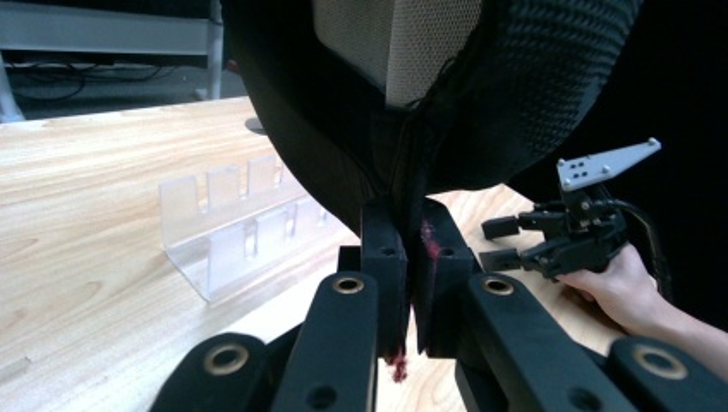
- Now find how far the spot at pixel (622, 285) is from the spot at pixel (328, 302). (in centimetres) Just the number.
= 44.3
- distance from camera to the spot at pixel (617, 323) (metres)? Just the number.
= 0.426
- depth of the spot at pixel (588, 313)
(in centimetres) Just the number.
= 43.9
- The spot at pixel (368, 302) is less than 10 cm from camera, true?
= Yep
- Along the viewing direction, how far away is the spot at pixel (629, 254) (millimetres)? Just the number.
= 406
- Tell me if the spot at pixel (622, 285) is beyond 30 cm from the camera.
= Yep
